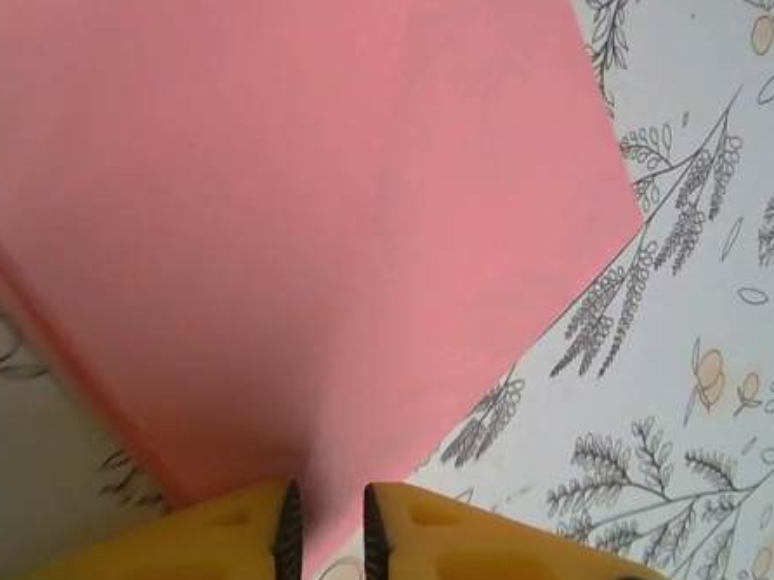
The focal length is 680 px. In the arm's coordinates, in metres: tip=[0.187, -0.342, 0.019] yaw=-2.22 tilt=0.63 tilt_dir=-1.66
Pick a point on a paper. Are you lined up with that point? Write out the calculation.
Paper: at (280, 160)
Going straight down, the gripper lands at: (311, 495)
Gap right in the image ~ -0.004 m
Gap up in the image ~ 0.048 m
Image right, in the arm's axes = (cos(yaw), sin(yaw)) = (cos(-2.22), sin(-2.22)) = (-0.605, -0.797)
Image up, in the arm's axes = (-sin(yaw), cos(yaw)) = (0.797, -0.605)
Move = gap right * image right + gap up * image up = -0.004 * (-0.605, -0.797) + 0.048 * (0.797, -0.605) = (0.041, -0.026) m
New position = tip + move = (0.187, -0.342) + (0.041, -0.026) = (0.228, -0.368) m
Distance to move = sqrt(0.041**2 + (-0.026)**2) = 0.049 m
Lined up (within 0.02 m)? 0.049 >= 0.02, so no
